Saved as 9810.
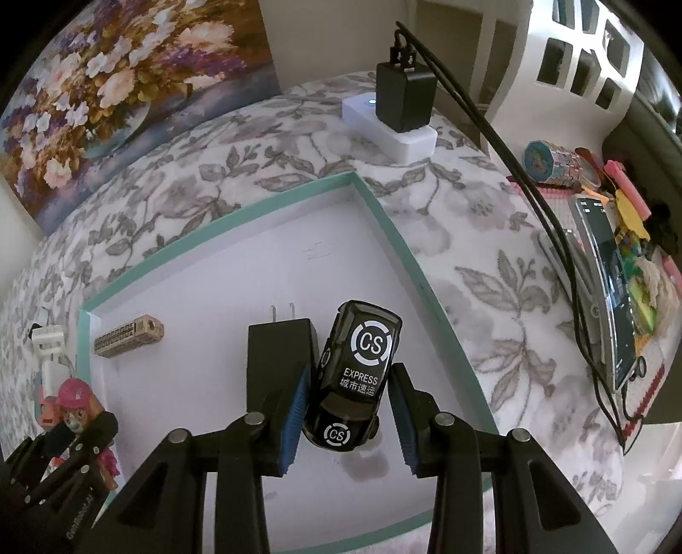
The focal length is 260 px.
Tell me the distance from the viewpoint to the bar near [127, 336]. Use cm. From where the picture was taken, the bar near [127, 336] is about 15.1 centimeters away.
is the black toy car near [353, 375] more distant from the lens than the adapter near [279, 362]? Nope
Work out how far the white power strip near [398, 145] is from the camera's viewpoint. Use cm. From the lens, the white power strip near [398, 145] is about 21.0 centimeters away.
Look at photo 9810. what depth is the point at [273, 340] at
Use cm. The photo places the point at [273, 340] at a depth of 13.8 centimeters.
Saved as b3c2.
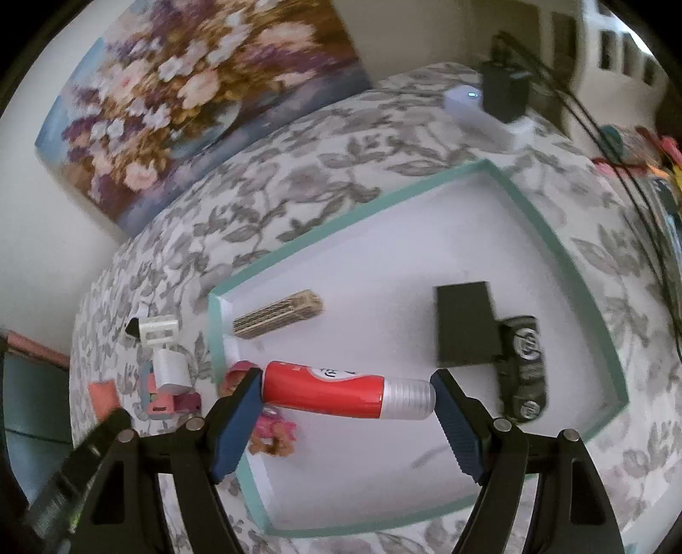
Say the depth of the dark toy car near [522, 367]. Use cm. The z-distance from the camera to the dark toy car near [522, 367] is 12.7 centimeters.
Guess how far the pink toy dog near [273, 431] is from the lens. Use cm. Seen from the camera, the pink toy dog near [273, 431] lies at a depth of 16.9 centimeters.
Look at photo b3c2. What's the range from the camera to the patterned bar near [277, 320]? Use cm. From the lens, the patterned bar near [277, 320] is about 20.6 centimeters away.
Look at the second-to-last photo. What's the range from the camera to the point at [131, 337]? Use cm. Seen from the camera, the point at [131, 337] lies at a depth of 15.0 centimeters.
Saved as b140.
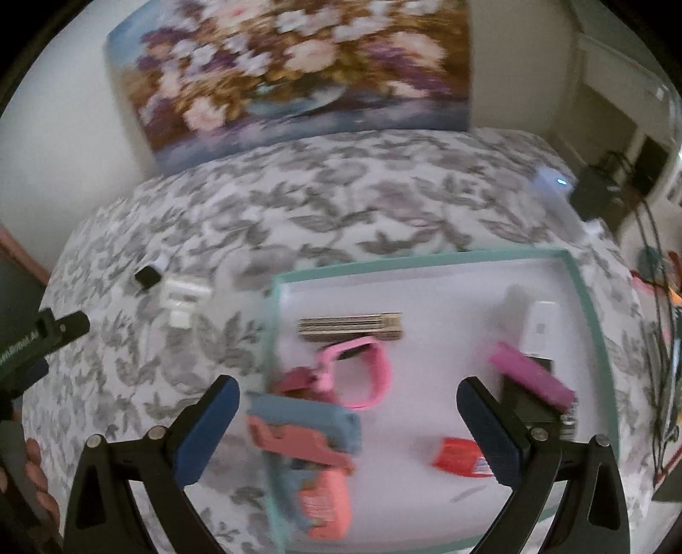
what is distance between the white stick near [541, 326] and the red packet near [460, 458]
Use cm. The distance of the white stick near [541, 326] from the red packet near [460, 458] is about 10.8 centimeters.
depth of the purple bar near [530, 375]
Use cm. The distance from the camera to the purple bar near [530, 375] comes out to 14.2 centimeters.
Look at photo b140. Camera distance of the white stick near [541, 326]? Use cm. The white stick near [541, 326] has a depth from the camera of 14.9 centimeters.
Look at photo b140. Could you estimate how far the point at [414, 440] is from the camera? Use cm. The estimated depth of the point at [414, 440] from the camera is 16.9 centimeters.
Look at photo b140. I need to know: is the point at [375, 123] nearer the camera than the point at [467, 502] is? Nope
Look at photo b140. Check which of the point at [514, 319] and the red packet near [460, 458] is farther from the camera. Between the red packet near [460, 458] and the point at [514, 319], the one that lies farther from the camera is the point at [514, 319].
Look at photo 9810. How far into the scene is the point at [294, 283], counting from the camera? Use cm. Relative to the camera, the point at [294, 283] sits at a depth of 18.0 centimeters.
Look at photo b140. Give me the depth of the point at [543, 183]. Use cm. The distance between the lens and the point at [543, 183] is 24.9 centimeters.
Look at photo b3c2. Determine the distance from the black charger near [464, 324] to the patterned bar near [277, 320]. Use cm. The black charger near [464, 324] and the patterned bar near [277, 320] are 14.0 centimeters apart.
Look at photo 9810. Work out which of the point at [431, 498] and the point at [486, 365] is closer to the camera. Of the point at [431, 498] and the point at [486, 365], the one in front from the camera's view is the point at [431, 498].
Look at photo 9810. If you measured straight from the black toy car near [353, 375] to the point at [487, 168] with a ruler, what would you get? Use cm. The black toy car near [353, 375] and the point at [487, 168] are 25.7 centimeters apart.
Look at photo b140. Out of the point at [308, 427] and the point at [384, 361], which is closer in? Of the two, the point at [308, 427] and the point at [384, 361], the one nearest the camera is the point at [308, 427].
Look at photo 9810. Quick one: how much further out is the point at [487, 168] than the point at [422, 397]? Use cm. Along the depth axis, the point at [487, 168] lies beyond the point at [422, 397] by 13.5 centimeters.
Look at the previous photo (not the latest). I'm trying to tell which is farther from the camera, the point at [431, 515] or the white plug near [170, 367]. Of the two, the point at [431, 515] and the white plug near [170, 367], the farther is the white plug near [170, 367].
